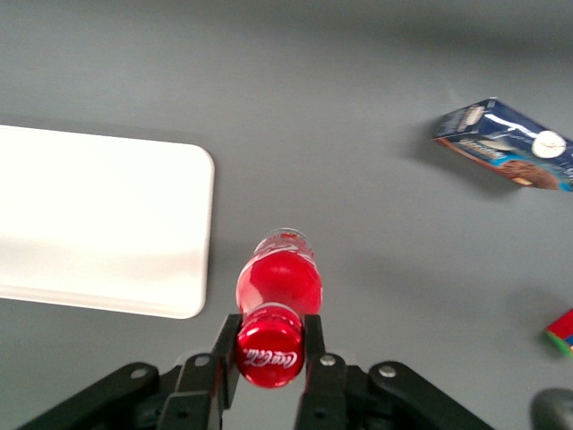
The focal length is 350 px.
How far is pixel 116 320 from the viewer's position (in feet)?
1.80

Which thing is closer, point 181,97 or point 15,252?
point 181,97

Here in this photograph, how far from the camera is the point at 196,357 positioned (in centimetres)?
11.2

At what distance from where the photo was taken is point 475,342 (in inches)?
21.24

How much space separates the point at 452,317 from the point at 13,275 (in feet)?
2.27

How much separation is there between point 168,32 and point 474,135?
0.43 m

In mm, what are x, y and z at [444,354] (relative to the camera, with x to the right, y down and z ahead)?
(244, 220, 543)

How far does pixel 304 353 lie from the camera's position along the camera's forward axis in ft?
0.42

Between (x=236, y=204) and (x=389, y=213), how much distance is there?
0.749 ft

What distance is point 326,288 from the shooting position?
0.53 metres

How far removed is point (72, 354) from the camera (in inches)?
21.91

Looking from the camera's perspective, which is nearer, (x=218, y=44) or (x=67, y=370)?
(x=218, y=44)

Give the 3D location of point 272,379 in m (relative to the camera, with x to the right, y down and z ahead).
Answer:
(-0.007, 0.063, 0.132)

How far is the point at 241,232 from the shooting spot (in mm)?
525

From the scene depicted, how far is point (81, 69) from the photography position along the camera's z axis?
0.50m

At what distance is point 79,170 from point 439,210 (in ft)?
1.78

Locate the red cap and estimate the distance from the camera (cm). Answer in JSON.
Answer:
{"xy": [269, 357], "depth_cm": 13.1}
